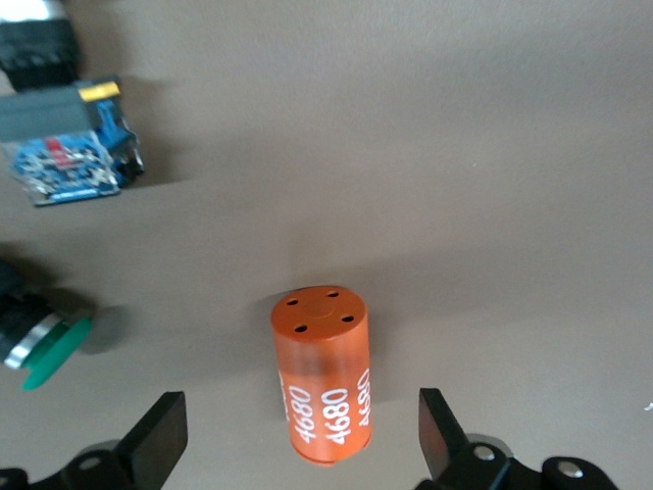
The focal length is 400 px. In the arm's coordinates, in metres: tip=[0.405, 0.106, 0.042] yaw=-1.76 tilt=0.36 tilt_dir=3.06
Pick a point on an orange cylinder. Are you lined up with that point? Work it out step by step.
Orange cylinder: at (321, 386)
Going straight down, the gripper lands at: (305, 378)
Offset right in the picture ≈ 0.007 m
Offset up in the picture ≈ -0.004 m
Picture right, in the arm's axes = (cos(yaw), sin(yaw)) = (cos(-1.76), sin(-1.76)) = (-0.188, -0.982)
Picture up, in the arm's axes = (-sin(yaw), cos(yaw)) = (0.982, -0.188)
Move = offset right × picture right + offset up × picture up = 0.007 × (-0.188, -0.982) + (-0.004) × (0.982, -0.188) = (-0.005, -0.006) m
Goal = tip + move = (0.405, 0.106) + (-0.005, -0.006) = (0.400, 0.100) m
Distance to move = √((-0.005)² + (-0.006)²) = 0.008 m
Lined up (within 0.02 m)? 0.008 < 0.02, so yes
